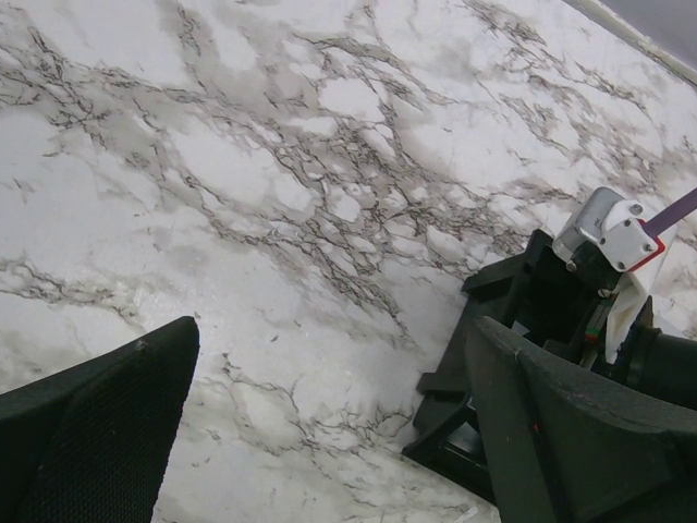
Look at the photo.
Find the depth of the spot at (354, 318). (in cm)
About 35.9 cm.
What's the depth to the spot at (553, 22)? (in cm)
Looks like 51.0 cm.
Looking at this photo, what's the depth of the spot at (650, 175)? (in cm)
Estimated at 50.6 cm.
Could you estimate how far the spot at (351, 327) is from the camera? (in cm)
It's about 35.7 cm away.
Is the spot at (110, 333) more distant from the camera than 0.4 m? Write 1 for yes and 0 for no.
0
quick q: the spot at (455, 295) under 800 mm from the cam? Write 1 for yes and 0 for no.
1
